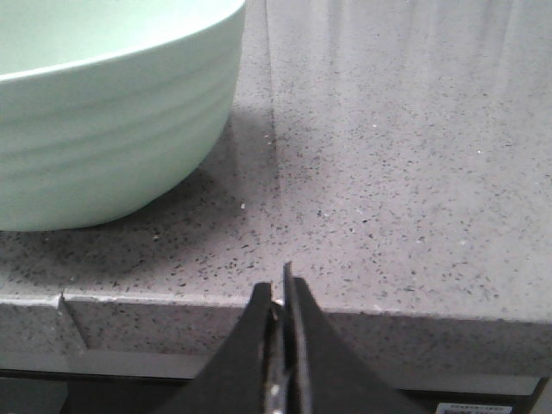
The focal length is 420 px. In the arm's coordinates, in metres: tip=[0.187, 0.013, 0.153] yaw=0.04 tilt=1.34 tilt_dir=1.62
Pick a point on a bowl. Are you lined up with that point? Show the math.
Bowl: at (117, 88)
Going straight down, the gripper lands at: (294, 408)
Gap right in the picture ≈ -0.052 m
Gap up in the picture ≈ 0.061 m
Picture right, in the arm's axes = (cos(yaw), sin(yaw)) = (cos(0.04), sin(0.04)) = (0.999, 0.040)
Picture up, in the arm's axes = (-sin(yaw), cos(yaw)) = (-0.040, 0.999)
Move = gap right · picture right + gap up · picture up = -0.052 · (0.999, 0.040) + 0.061 · (-0.040, 0.999) = (-0.054, 0.059) m
Goal = tip + move = (0.187, 0.013) + (-0.054, 0.059) = (0.133, 0.072) m
Distance to move = √((-0.054)² + 0.059²) = 0.080 m
Lined up (within 0.02 m)? 0.080 ≥ 0.02, so no
